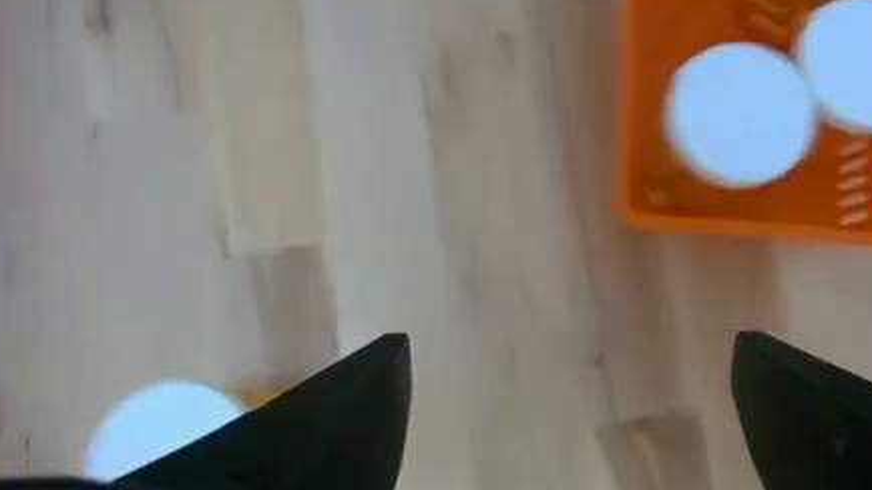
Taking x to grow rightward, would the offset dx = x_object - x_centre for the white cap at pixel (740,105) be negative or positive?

positive

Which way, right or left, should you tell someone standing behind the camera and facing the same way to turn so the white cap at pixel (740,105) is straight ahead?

right

